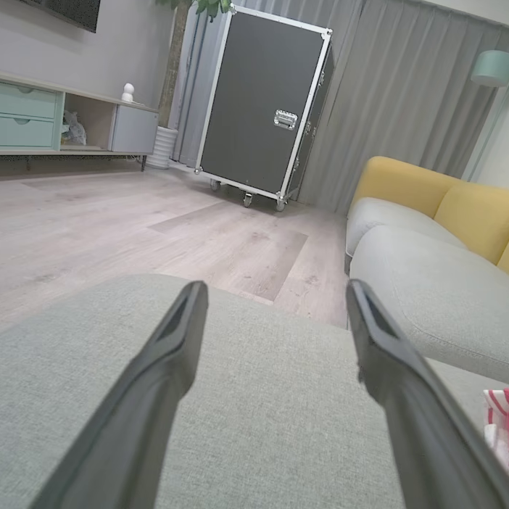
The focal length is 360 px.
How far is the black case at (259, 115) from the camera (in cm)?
238.4
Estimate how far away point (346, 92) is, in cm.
340.0
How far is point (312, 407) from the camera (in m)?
0.299
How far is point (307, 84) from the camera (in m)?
2.401
